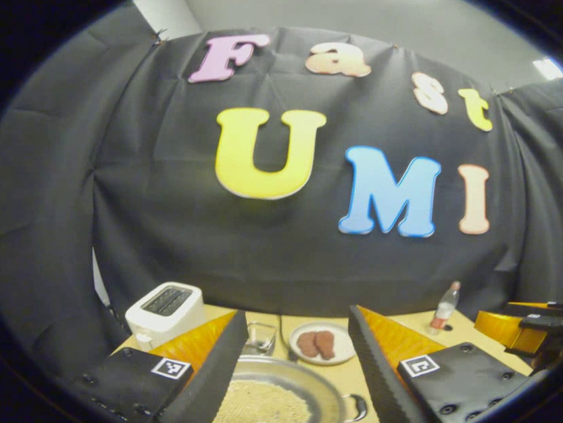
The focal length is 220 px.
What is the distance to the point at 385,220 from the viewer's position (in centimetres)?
65.8

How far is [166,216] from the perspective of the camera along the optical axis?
0.670m

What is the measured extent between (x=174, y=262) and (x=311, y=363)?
0.583 meters

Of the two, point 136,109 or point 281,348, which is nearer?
point 281,348

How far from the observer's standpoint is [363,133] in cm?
64.4

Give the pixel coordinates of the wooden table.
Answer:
[361, 377]

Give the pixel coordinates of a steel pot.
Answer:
[273, 405]

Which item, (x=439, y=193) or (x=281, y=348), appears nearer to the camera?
(x=281, y=348)

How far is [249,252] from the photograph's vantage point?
68.4cm

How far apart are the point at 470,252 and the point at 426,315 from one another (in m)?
0.356

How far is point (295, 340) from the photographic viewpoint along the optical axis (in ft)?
1.788

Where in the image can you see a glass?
(261, 337)

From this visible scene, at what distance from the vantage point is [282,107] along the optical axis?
0.653 meters

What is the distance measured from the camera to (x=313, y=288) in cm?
69.0

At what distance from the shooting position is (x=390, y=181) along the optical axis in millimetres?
643

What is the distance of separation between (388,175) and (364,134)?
0.581ft

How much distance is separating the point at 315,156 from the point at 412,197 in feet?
1.217

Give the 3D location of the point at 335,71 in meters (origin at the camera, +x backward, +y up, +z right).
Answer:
(-0.644, 0.613, 0.197)

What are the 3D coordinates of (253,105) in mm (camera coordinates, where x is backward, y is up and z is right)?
(-653, 412, -98)
